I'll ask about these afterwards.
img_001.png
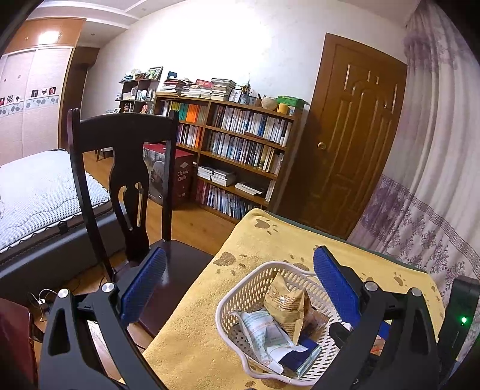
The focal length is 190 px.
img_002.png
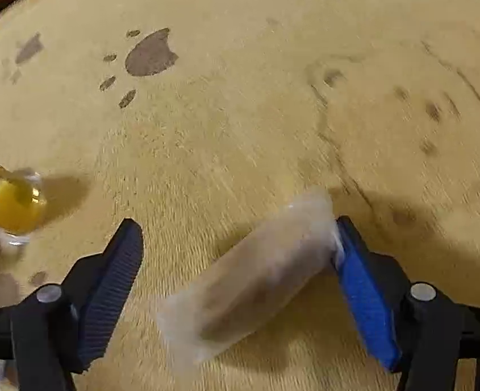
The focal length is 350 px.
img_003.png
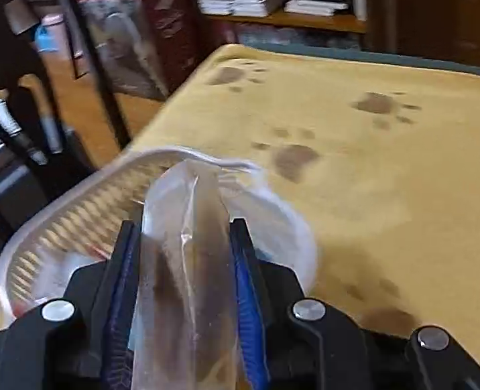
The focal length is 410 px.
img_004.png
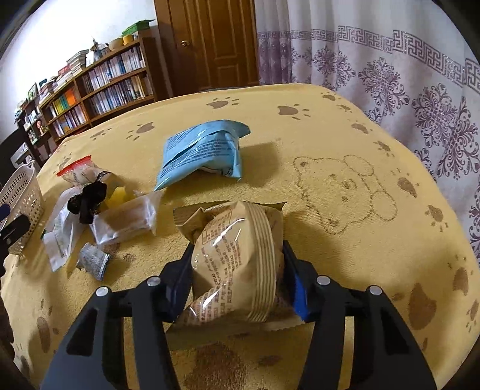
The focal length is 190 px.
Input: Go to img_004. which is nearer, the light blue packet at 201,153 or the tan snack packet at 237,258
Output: The tan snack packet is in front.
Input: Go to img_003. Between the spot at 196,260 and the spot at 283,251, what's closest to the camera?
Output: It looks like the spot at 196,260 is nearer.
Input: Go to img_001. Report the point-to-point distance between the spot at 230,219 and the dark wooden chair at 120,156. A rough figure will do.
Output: Just about 1.5 m.
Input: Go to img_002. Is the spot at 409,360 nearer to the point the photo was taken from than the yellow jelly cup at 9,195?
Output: yes
